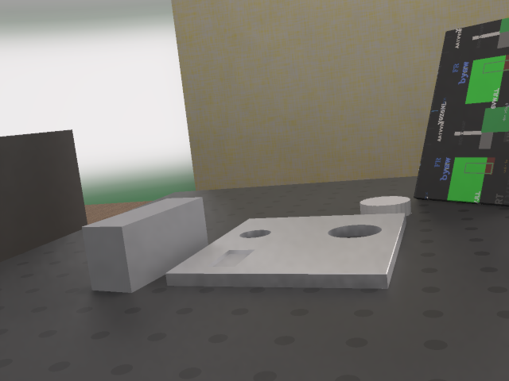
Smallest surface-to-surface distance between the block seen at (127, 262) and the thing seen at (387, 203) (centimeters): 17
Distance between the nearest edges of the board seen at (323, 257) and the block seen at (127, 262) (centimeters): 1
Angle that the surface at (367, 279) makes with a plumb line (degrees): 0
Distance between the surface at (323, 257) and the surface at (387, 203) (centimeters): 18
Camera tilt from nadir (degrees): 82
